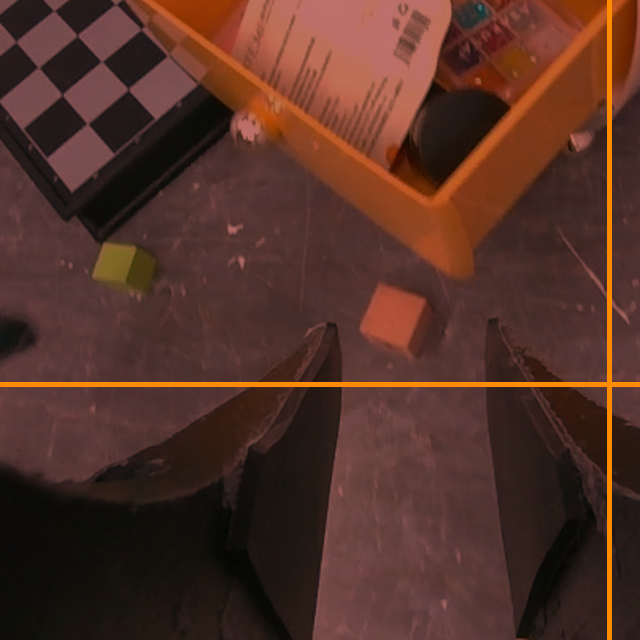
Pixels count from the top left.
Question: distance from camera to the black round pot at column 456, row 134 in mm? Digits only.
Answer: 284

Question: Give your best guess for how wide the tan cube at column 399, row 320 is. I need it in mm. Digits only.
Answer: 37

